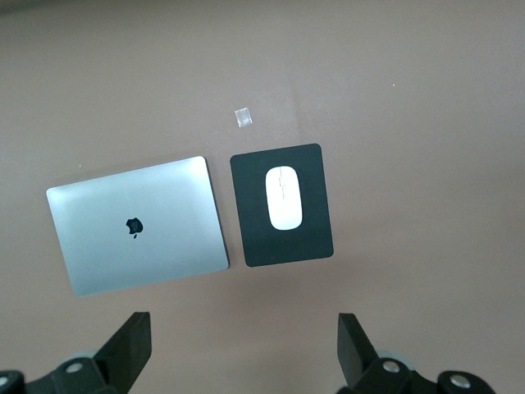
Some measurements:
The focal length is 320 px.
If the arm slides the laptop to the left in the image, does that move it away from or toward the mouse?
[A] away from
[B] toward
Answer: A
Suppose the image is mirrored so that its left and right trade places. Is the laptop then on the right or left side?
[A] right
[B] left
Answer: A
